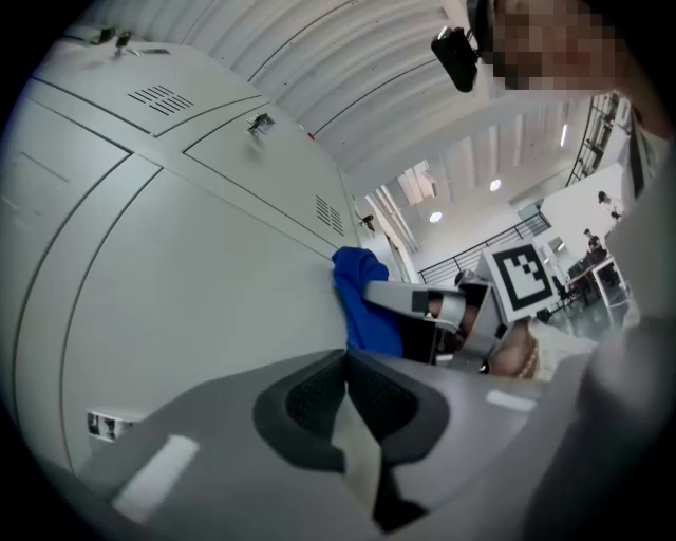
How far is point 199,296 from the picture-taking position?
7.3 cm

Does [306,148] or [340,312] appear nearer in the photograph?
[340,312]

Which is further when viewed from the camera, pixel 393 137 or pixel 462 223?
pixel 462 223

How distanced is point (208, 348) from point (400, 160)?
1729 millimetres

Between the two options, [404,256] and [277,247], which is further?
[404,256]

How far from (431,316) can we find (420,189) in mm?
5384

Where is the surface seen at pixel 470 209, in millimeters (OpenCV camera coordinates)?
(4638, -2177, 4536)

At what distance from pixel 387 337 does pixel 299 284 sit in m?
0.104

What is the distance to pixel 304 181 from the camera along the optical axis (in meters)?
0.246

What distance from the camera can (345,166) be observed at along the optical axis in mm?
1479

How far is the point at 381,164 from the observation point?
1.301 meters

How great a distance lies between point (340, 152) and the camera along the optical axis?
1.349 m

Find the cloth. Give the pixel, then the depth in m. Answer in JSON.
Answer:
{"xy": [361, 304], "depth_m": 0.167}

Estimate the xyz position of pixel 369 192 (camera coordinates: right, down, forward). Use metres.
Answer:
(0.308, -0.830, 1.580)

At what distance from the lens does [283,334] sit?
10.9 cm

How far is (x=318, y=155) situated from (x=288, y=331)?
1.470ft

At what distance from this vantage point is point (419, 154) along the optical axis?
1.203 metres

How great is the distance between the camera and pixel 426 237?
5765 millimetres
